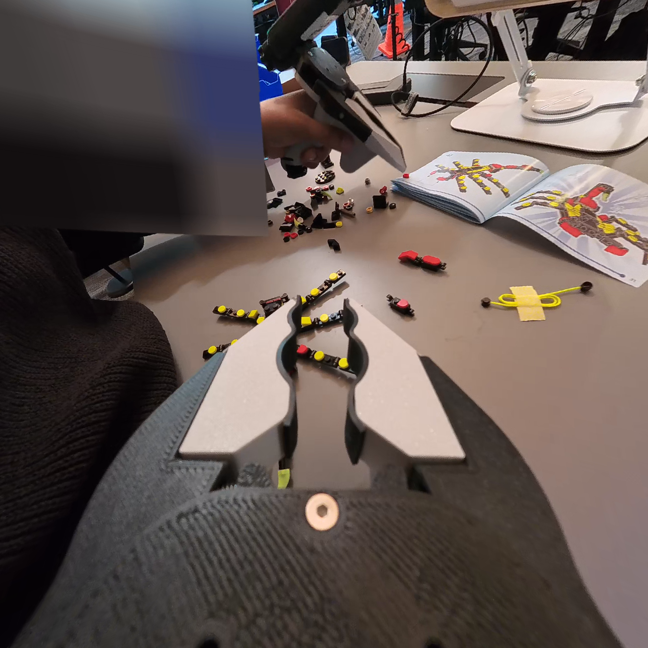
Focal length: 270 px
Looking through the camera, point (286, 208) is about 15.3 inches away.
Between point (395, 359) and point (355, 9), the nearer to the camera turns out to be point (395, 359).
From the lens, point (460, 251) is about 10.3 inches away.
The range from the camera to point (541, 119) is 13.6 inches.
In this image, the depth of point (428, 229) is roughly 11.5 inches.
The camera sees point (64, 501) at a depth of 6.0 inches.
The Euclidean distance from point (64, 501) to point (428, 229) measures 14.0 inches.
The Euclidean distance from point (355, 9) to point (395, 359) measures 142.3 inches.
